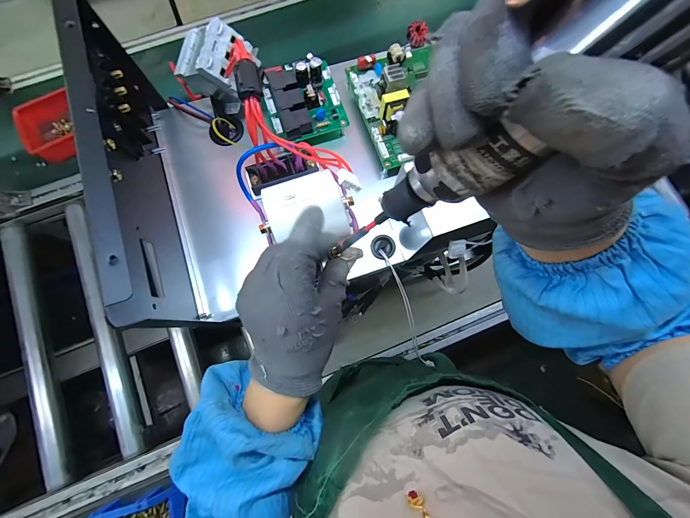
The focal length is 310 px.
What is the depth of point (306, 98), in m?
0.358
